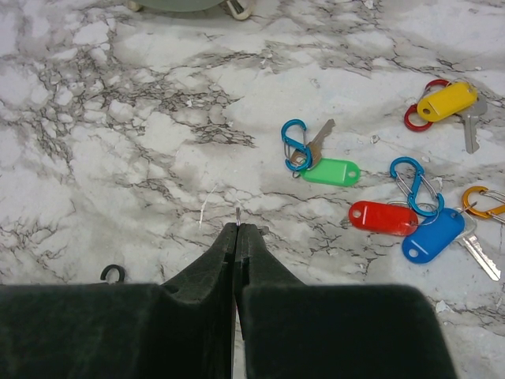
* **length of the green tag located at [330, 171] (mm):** 38
